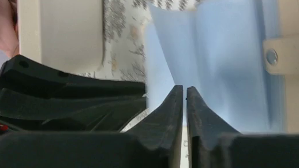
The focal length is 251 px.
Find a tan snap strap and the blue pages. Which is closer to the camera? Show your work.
Tan snap strap: at (293, 54), depth: about 15.9 cm
Blue pages: at (228, 58), depth: about 18.6 cm
Comparison: 15.9 < 18.6
Answer: tan snap strap
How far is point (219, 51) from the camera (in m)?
0.192
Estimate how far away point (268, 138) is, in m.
0.033
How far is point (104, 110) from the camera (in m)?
0.221
